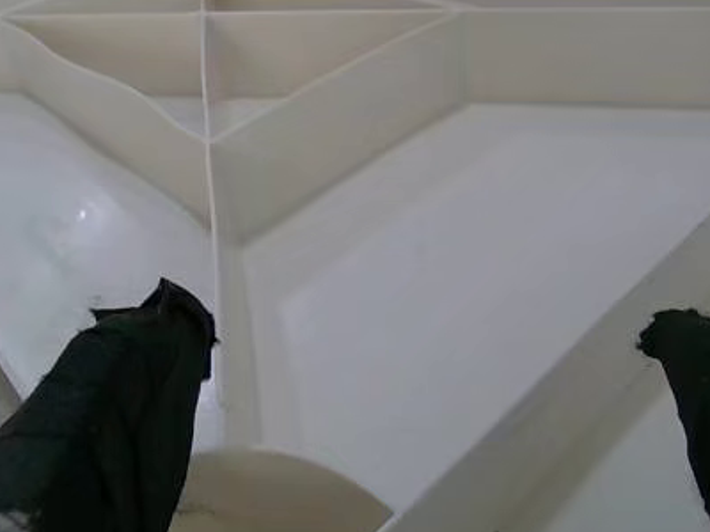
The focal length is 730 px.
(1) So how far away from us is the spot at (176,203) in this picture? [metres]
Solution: 0.229 metres
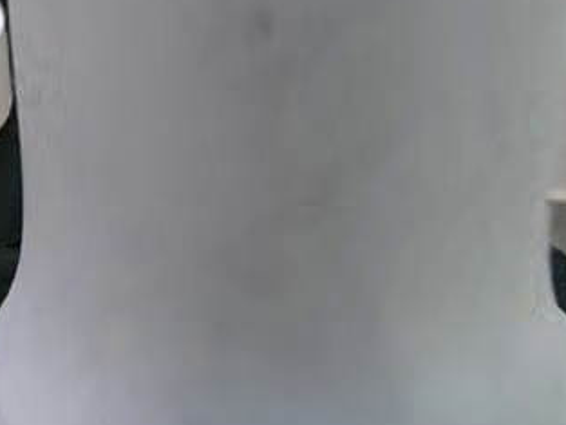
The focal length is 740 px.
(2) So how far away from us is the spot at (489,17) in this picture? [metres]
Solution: 0.059 metres
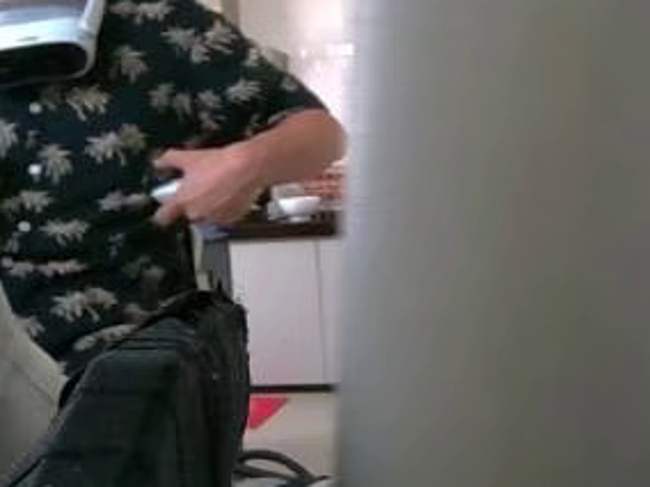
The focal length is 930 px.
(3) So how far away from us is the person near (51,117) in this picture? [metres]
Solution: 1.024 metres
